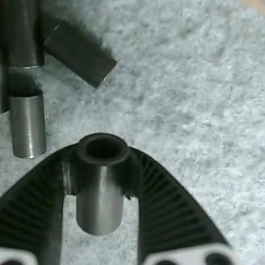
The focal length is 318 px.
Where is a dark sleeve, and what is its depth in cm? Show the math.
Location: (99, 198)
Endpoints: (104, 134), (104, 234)
Span in the image = 234 - 134 = 100 px
True span ≈ 3.9 cm
Distance from the camera = focal length * true span / span in the image = 318 * 3.9 / 100 = 12.4 cm
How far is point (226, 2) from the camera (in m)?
0.154
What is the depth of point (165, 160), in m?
0.177
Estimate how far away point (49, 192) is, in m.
0.099
